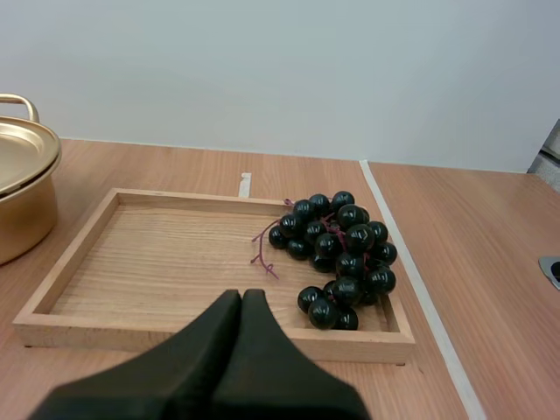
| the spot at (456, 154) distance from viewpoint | 488 mm |
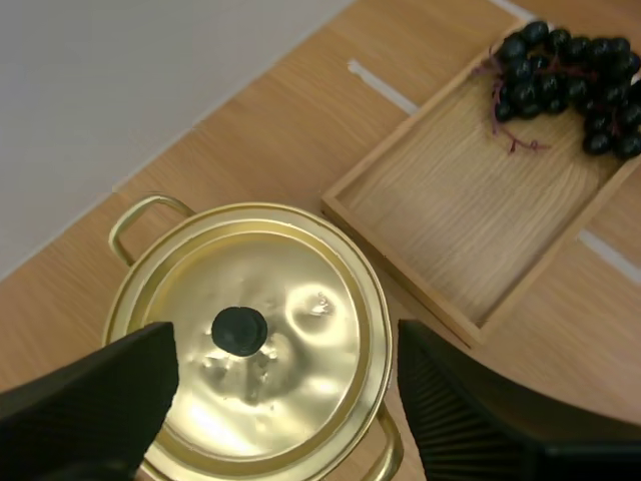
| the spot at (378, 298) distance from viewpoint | 232 mm |
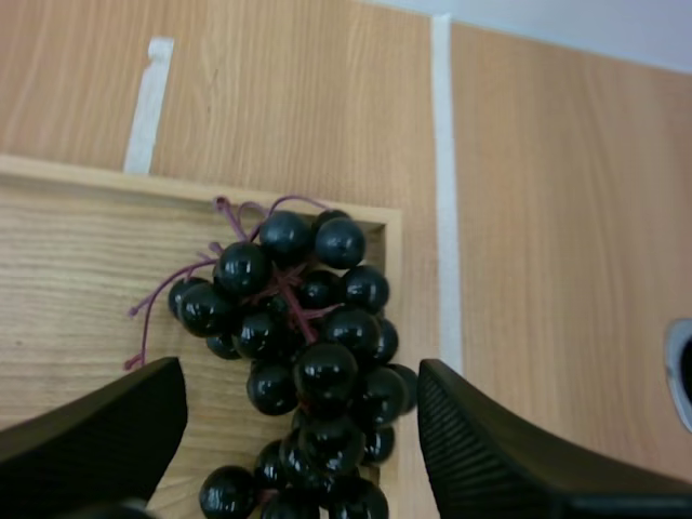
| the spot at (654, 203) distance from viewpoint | 271 mm |
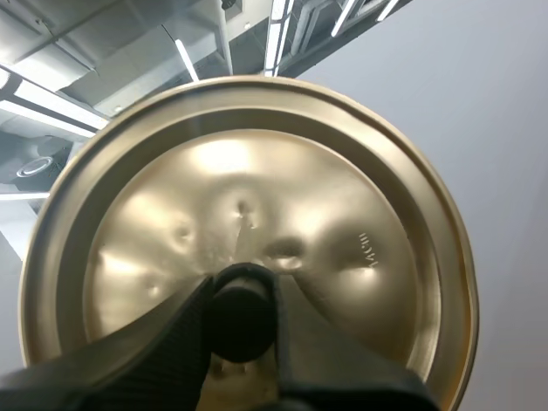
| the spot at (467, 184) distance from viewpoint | 538 mm |
